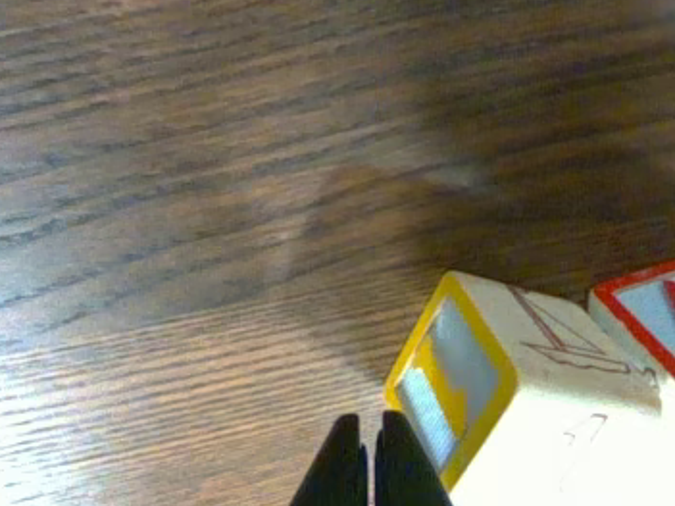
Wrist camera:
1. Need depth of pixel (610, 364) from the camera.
The depth is 102 millimetres.
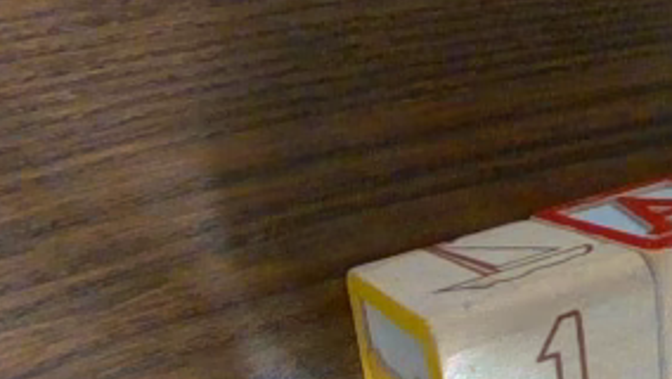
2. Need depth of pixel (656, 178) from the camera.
The depth is 126 millimetres.
